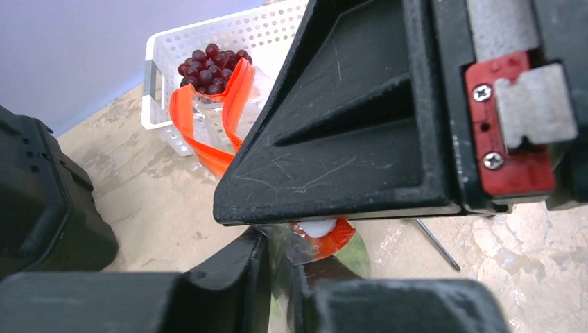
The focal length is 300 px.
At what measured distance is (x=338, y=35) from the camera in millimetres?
84

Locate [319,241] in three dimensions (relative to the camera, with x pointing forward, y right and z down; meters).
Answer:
(0.095, 0.007, 0.024)

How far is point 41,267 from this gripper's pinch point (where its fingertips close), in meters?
0.270

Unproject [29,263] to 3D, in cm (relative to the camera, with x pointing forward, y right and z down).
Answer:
(26.7, -24.2, 8.7)

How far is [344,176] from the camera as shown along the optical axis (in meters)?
0.073

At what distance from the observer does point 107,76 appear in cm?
53.1

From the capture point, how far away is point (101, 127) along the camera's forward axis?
0.508m

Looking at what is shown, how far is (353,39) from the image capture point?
0.261 ft

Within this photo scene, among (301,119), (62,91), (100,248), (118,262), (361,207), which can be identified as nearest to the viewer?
(361,207)

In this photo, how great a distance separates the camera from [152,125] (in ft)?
1.241

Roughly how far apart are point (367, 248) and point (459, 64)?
32.4 centimetres

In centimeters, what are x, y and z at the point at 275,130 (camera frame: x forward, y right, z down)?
(9.4, -0.7, -1.2)

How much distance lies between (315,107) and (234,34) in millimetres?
490

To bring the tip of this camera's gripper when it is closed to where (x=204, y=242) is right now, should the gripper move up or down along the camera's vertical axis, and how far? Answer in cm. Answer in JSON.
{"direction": "down", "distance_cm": 7.0}

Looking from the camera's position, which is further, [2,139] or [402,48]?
[2,139]

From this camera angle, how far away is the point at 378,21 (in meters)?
0.075

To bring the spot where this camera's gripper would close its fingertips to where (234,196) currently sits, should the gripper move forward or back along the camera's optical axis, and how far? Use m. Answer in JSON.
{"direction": "back", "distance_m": 0.047}

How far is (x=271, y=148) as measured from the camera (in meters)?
0.095

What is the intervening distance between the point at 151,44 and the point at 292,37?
0.777 feet

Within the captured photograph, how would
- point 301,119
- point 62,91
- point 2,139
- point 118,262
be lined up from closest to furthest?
point 301,119
point 2,139
point 118,262
point 62,91

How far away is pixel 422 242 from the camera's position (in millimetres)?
346

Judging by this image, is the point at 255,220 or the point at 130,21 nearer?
the point at 255,220

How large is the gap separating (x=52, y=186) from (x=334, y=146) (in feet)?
1.116

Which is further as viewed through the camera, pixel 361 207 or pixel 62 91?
pixel 62 91

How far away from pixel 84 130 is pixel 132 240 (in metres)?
0.247

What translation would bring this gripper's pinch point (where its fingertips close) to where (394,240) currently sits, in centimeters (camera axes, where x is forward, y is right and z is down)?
(20.2, 12.1, 6.1)

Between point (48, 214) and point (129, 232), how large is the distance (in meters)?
0.125
